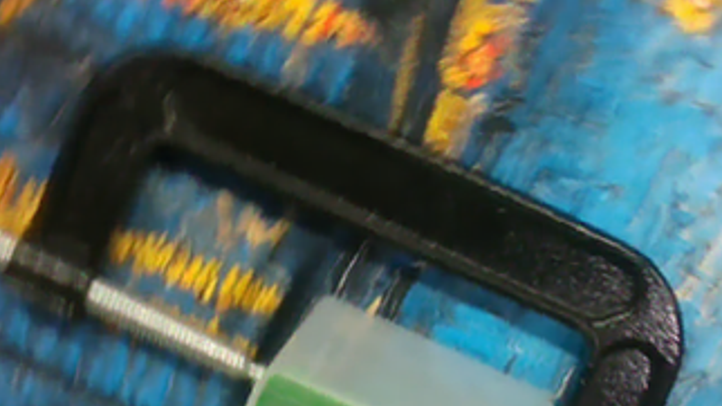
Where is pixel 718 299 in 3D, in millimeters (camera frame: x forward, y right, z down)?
(470, 166, 45)

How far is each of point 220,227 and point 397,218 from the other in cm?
8.4

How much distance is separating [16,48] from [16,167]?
0.181 feet

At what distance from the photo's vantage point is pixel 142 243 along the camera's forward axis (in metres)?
0.476

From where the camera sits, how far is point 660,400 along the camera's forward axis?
18.17 inches

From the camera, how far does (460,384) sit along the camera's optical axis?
415mm

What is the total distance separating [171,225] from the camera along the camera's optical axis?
18.73 inches

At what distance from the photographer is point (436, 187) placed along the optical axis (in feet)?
1.506

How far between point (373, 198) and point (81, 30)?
0.157 meters

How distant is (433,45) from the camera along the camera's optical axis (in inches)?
18.39

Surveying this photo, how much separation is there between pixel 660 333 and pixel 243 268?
19.5cm

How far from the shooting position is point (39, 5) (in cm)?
47.3

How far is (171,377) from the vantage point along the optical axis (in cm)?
48.1

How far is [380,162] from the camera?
45.8cm

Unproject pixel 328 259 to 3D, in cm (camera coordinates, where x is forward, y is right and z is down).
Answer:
(47.3, -1.5, 2.6)

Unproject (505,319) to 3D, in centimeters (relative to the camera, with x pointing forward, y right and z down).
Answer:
(47.3, 6.8, 5.5)

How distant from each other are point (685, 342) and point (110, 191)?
10.86 inches

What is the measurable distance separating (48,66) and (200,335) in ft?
0.474
